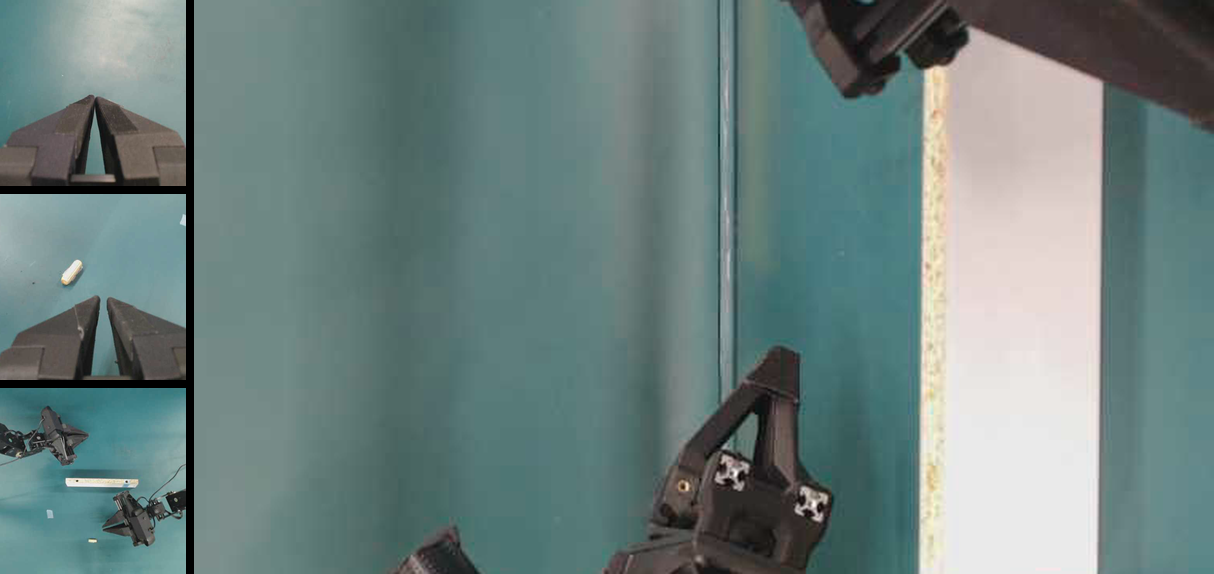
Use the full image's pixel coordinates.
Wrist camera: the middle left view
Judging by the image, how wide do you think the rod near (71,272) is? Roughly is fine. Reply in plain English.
The rod near (71,272) is approximately 1 cm in width.
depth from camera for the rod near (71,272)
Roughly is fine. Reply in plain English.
Relative to the camera, the rod near (71,272) sits at a depth of 22 cm.
